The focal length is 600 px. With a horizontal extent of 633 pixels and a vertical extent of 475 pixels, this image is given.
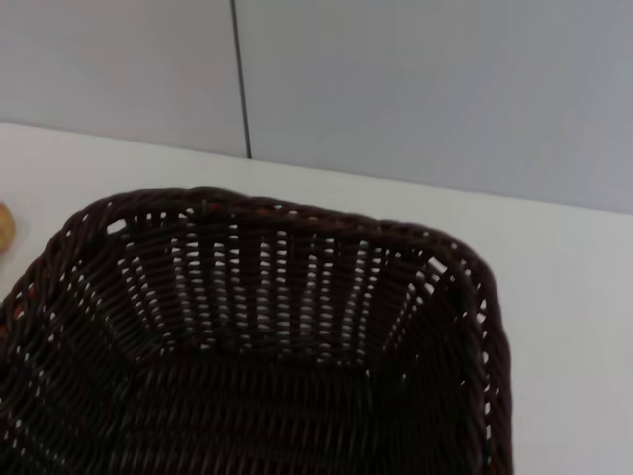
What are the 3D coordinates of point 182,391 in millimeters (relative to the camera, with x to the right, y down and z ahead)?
(-81, 87, 345)

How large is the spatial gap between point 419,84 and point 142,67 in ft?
0.688

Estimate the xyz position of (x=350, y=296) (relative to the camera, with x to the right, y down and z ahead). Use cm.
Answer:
(1.5, 3.1, 32.5)

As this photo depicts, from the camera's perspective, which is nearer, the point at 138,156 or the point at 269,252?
the point at 269,252

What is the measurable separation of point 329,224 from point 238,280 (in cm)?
6.9

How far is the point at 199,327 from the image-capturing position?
0.357 m

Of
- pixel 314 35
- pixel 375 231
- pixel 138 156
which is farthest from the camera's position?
pixel 138 156

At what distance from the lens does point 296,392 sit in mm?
345

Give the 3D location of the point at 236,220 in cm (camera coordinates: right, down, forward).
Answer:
(-4.3, -0.9, 30.1)

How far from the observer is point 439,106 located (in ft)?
1.401

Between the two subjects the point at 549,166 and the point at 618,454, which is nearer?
the point at 618,454

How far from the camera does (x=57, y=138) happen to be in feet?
1.725

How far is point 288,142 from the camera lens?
482mm

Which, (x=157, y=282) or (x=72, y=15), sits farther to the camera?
(x=72, y=15)

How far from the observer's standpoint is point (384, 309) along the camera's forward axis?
0.323 m

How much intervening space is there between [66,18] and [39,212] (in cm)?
14.6

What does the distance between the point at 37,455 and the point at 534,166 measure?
367 millimetres

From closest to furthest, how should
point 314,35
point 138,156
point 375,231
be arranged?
point 375,231, point 314,35, point 138,156

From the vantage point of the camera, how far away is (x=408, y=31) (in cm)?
39.2

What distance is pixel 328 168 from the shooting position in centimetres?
49.5

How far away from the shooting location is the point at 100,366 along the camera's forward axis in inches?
12.60

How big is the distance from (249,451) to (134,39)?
30.4cm

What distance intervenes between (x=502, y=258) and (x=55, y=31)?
37.2cm
